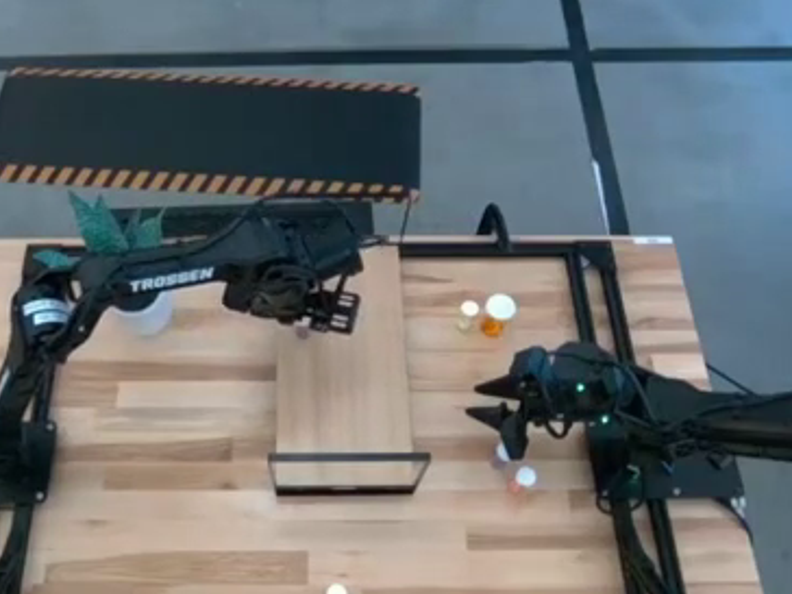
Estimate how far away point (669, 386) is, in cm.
85.8
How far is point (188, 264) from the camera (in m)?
0.74
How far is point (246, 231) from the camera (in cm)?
77.3
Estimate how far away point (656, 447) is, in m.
0.90
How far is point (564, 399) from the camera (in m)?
0.92
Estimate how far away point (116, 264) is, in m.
0.72
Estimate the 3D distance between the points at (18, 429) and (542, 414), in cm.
69.8
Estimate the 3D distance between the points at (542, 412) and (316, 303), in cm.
34.2
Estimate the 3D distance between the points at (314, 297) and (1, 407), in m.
0.42
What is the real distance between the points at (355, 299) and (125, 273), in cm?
32.7
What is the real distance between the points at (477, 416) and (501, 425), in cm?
8.1
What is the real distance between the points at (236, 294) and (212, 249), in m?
0.20
